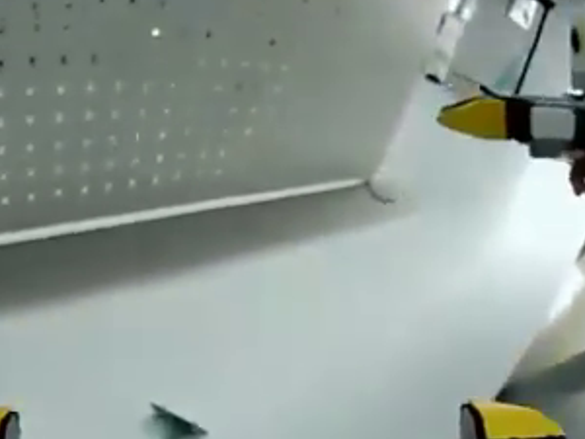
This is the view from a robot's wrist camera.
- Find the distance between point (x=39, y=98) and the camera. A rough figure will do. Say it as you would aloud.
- Two hundred seventy-eight millimetres
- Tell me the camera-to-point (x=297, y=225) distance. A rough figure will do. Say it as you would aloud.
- Five hundred fourteen millimetres
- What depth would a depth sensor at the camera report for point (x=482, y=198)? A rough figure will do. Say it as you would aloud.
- Eight hundred thirty millimetres
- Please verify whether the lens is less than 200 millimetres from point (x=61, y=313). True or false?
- False
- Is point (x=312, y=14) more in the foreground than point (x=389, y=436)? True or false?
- False
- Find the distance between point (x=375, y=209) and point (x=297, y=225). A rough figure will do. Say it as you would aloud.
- One hundred fifty-seven millimetres
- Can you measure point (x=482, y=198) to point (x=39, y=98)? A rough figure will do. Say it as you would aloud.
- Eight hundred twenty-six millimetres
